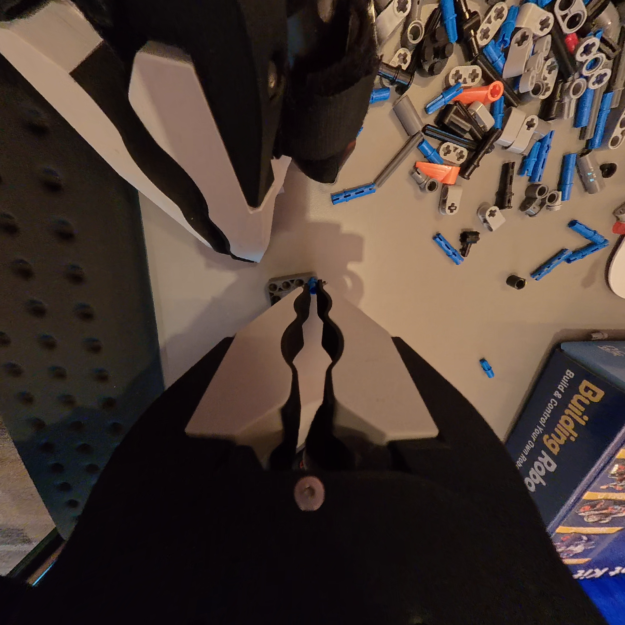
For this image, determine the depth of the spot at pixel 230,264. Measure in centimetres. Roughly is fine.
16 centimetres
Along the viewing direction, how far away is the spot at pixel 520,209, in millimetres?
153 millimetres
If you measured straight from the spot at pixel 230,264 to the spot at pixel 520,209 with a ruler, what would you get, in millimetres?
174 millimetres
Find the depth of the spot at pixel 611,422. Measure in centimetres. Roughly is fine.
16 centimetres
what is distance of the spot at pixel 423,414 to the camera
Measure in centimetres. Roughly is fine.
7 centimetres
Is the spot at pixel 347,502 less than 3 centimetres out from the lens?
Nope
